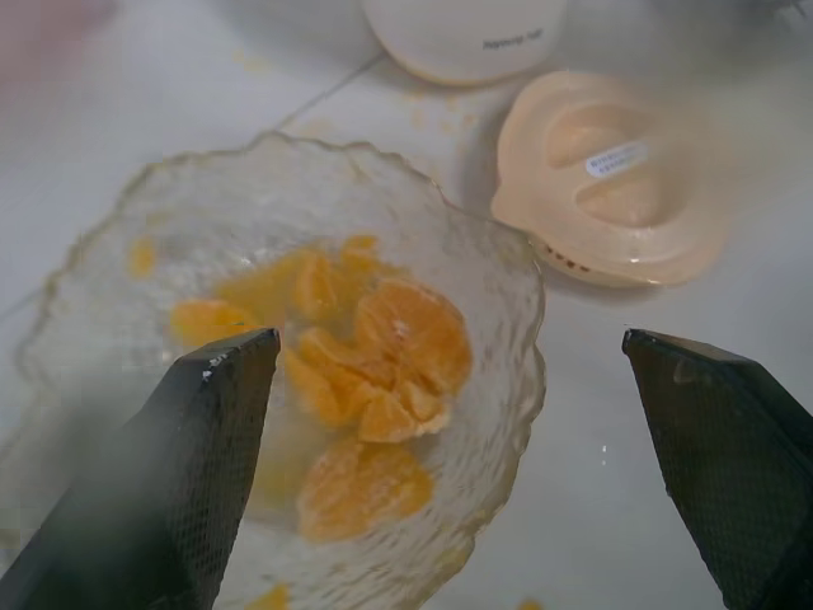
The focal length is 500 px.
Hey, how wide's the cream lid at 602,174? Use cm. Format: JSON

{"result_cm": 12.6}

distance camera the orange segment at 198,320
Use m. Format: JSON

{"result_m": 0.212}

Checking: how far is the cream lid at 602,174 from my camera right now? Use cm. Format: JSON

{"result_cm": 24.9}

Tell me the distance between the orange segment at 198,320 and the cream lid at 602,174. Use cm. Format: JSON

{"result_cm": 20.3}

